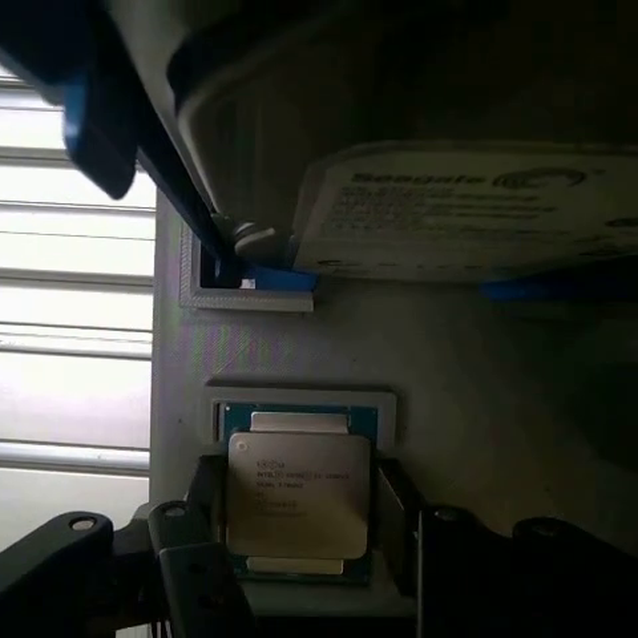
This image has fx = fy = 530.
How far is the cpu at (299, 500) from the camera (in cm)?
15.7
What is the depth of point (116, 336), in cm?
17.3
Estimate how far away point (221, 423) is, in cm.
15.7
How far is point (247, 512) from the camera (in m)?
0.15
